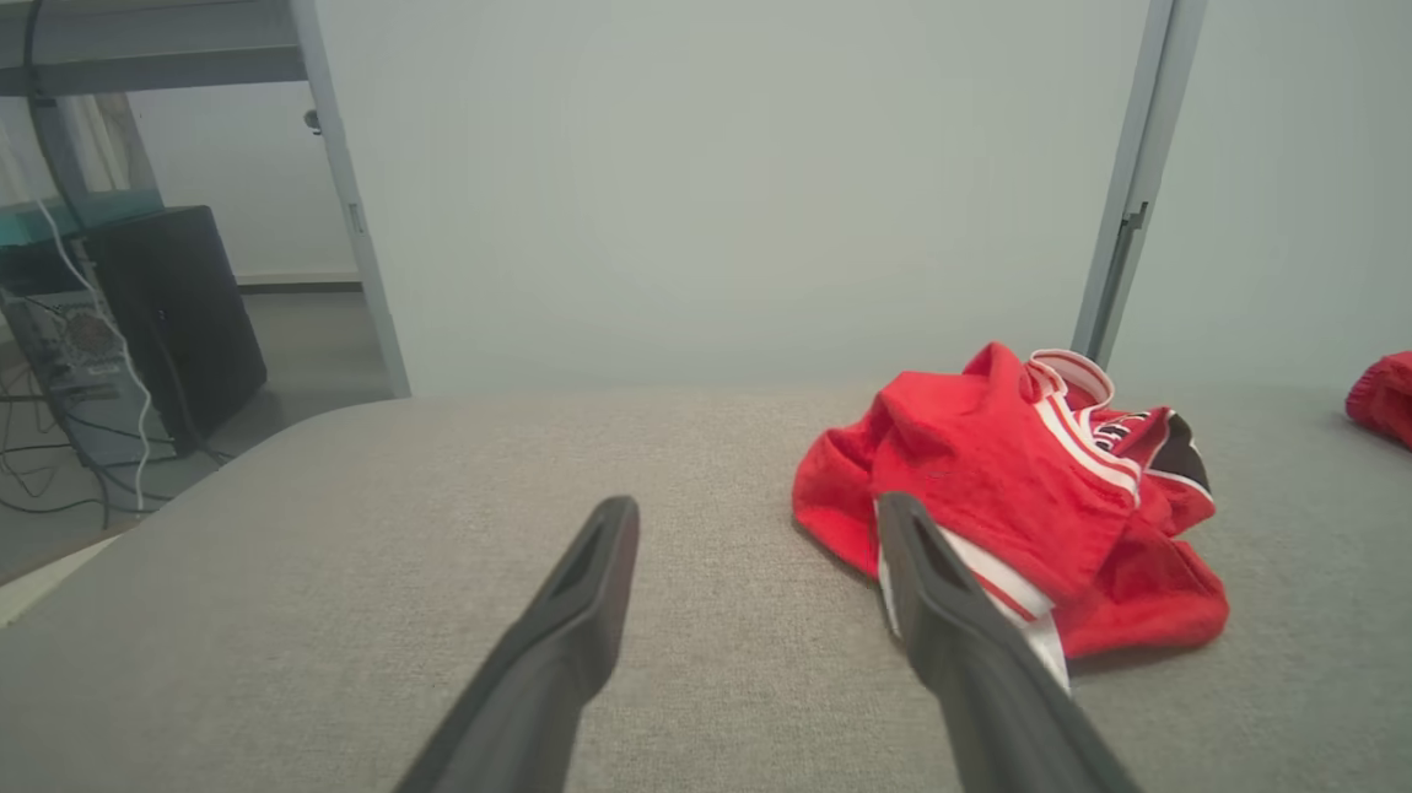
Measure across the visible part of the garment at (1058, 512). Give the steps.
Physical size ≈ 18.4 cm
Edge pixels: (871, 406), (1227, 608)
Apparent size = √((1227 - 871)² + (608 - 406)²) = 409 px
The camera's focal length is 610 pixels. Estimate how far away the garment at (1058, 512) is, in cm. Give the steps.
Distance from the camera = focal length · physical size / apparent size = 610 · 18.4 / 409 = 27.4 cm
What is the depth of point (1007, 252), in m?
0.805
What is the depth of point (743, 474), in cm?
38.3
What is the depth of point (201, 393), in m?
1.333
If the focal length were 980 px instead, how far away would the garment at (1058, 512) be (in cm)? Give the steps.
Distance from the camera = focal length · physical size / apparent size = 980 · 18.4 / 409 = 44.1 cm
